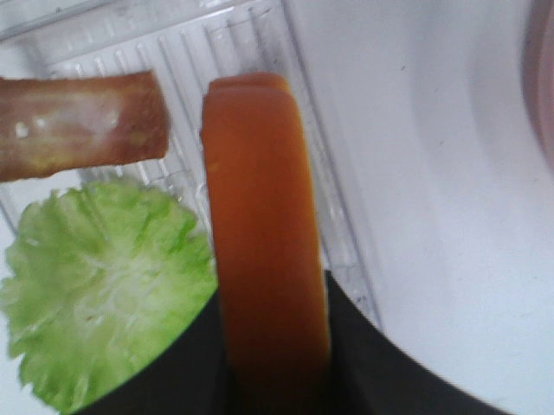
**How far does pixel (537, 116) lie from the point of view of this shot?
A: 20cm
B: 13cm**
A

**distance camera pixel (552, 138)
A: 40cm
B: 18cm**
B

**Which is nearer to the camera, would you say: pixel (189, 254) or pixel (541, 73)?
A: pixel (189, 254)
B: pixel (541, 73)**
B

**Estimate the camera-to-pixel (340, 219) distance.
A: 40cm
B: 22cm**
B

